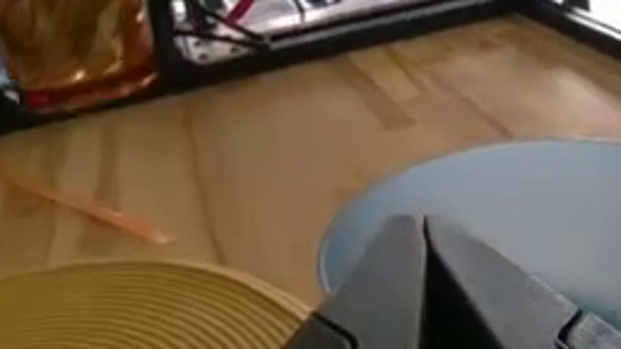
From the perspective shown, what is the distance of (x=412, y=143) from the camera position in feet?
1.786

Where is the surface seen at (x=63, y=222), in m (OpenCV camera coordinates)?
(-0.161, 0.031, 0.532)

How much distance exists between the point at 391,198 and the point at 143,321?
0.149m

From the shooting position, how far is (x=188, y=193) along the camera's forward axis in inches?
21.13

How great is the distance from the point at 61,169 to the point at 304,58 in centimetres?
24.7

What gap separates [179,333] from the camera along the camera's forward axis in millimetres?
392

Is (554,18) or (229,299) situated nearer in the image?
(229,299)

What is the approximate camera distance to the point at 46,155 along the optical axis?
642 millimetres

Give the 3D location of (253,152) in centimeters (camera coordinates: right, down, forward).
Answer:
(-4.0, -1.6, 57.5)

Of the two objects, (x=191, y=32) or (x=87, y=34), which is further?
(x=191, y=32)

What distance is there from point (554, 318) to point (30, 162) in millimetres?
614

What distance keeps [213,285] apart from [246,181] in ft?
0.412

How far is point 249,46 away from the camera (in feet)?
2.453

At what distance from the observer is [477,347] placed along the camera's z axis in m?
0.078

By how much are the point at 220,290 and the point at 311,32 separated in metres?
0.407

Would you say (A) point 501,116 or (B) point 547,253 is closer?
(B) point 547,253

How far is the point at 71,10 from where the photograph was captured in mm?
381

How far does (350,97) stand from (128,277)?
26.9 centimetres

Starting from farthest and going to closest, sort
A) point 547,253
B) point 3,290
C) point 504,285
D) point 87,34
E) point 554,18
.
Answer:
point 554,18, point 3,290, point 87,34, point 547,253, point 504,285

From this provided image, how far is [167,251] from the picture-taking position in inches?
18.62

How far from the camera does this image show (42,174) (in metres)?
0.609

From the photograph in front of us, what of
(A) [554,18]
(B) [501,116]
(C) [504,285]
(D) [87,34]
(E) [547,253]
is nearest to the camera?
(C) [504,285]

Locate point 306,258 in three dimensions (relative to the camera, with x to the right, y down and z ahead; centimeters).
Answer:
(-0.1, 4.5, 43.6)
